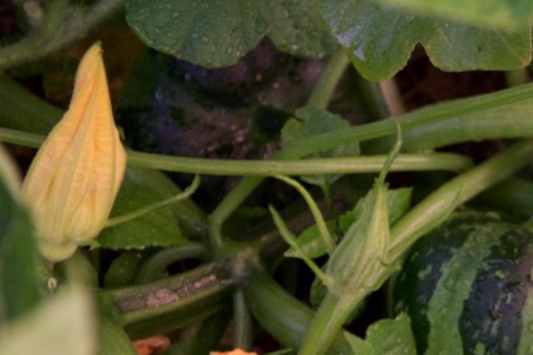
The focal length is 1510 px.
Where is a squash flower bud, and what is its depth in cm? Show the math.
Location: (76, 167)
Edges: (54, 261), (98, 43)
Size in pixels = √((98 - 54)² + (261 - 43)²) = 222 px
Actual size ≈ 8.5 cm
Depth = focal length × actual size / size in pixels = 1510 × 8.5 / 222 = 57.8 cm
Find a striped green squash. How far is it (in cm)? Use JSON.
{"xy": [512, 307], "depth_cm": 70.0}
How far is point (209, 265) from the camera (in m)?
0.705
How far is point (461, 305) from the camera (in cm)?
70.3
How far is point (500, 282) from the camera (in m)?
0.705
